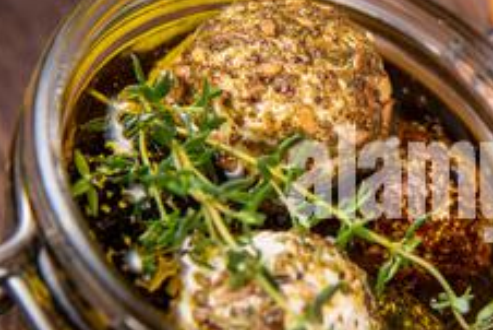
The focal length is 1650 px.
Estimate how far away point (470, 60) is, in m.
0.290
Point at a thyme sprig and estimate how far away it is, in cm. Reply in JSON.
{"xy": [243, 206], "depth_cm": 25.4}
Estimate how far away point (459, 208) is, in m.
0.272
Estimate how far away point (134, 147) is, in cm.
25.6
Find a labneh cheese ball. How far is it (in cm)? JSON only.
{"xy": [286, 73], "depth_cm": 25.7}
